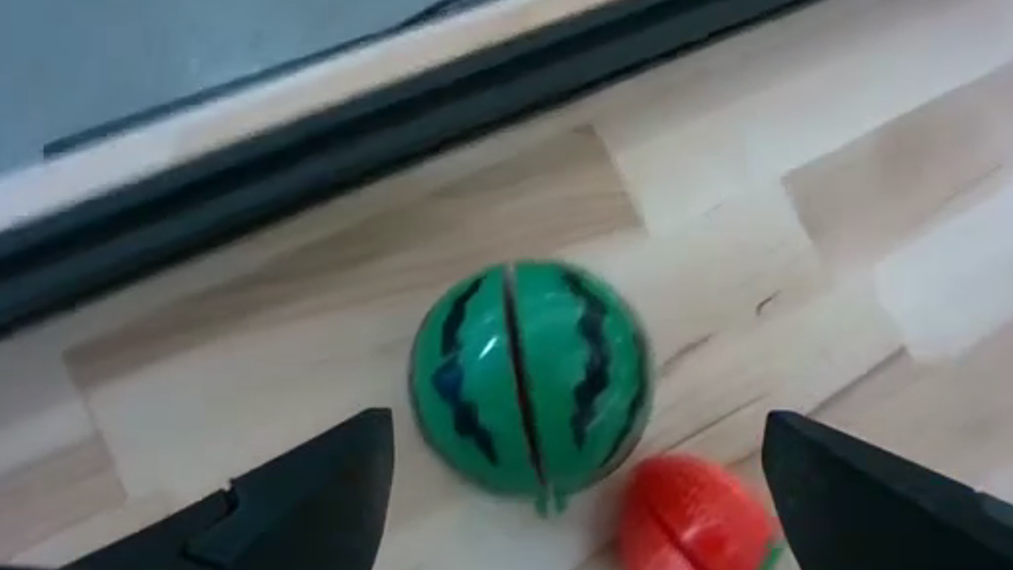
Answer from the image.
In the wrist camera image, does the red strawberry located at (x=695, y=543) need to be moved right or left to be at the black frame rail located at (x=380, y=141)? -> left
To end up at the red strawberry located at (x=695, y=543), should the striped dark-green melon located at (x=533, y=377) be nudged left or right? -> right
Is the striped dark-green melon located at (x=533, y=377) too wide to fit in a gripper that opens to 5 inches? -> no
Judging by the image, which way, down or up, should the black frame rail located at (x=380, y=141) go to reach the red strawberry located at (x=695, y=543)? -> down
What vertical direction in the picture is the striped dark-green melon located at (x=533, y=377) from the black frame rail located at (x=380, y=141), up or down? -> down
